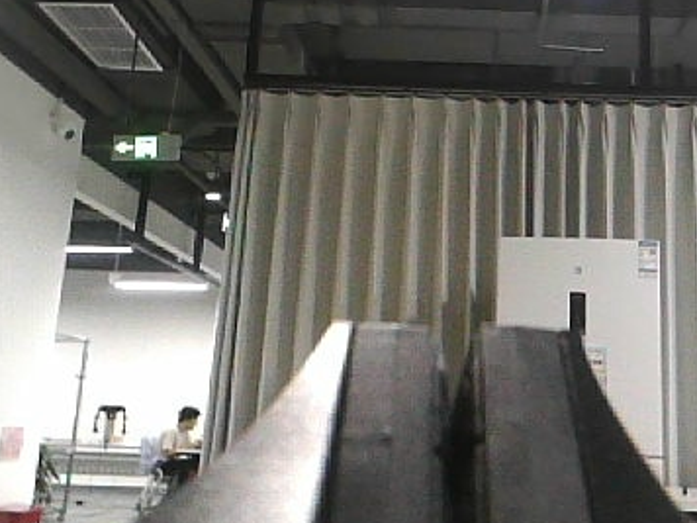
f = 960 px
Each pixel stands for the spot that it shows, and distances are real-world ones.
The distance separating point 666,310 and point 288,196 is roughly 1.78m.
Between point 633,445 and point 396,126, the greater distance from the camera belongs to point 396,126.
The Euclidean distance from point 396,126 to point 633,445 measures 4.45m.
Comparing point 466,396 and point 666,310, the smaller distance from the camera belongs to point 466,396.
